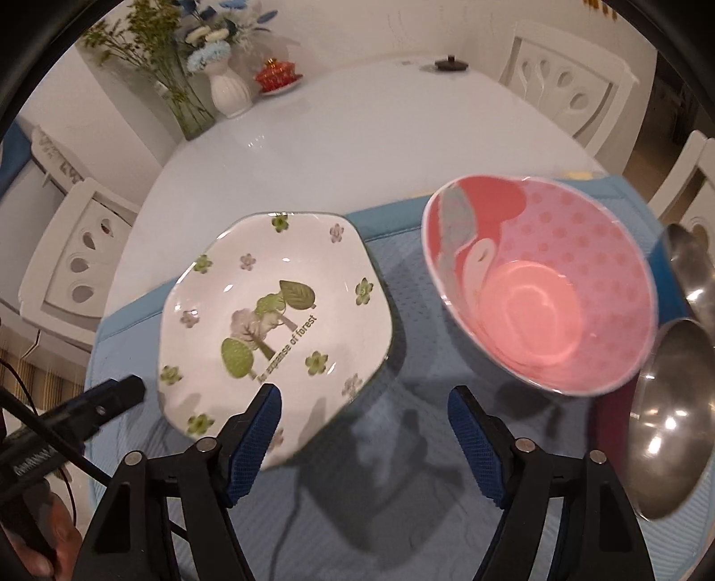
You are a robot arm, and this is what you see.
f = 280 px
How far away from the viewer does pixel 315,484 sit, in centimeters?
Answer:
Close to 15.0 centimeters.
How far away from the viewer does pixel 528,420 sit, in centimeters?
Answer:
Close to 13.8 centimeters.
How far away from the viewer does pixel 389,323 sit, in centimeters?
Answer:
Close to 14.2 centimeters.
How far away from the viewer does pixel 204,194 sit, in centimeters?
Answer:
Close to 32.9 centimeters.
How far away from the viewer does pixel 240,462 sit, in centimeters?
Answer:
Close to 6.9 centimeters.
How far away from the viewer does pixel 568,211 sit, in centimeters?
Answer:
Close to 13.4 centimeters.
